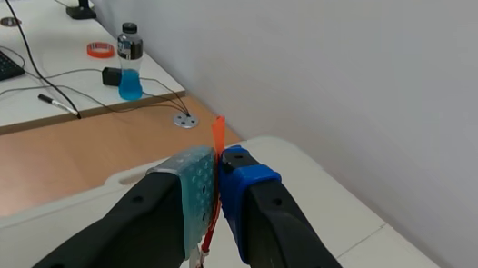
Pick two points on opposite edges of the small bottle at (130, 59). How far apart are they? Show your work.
Physical size ≈ 22.7 cm
Opposite edges: (130, 23), (130, 100)
Size in the image = 100 − 23 = 77 px
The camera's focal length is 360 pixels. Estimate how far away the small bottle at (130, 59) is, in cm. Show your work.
Distance from the camera = focal length × physical size ÷ size in the image = 360 × 22.7 ÷ 77 = 106.1 cm
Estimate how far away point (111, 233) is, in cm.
7.5
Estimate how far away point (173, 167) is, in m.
0.104
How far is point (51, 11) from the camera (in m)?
1.441
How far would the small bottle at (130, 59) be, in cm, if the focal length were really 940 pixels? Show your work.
Distance from the camera = focal length × physical size ÷ size in the image = 940 × 22.7 ÷ 77 = 277.1 cm
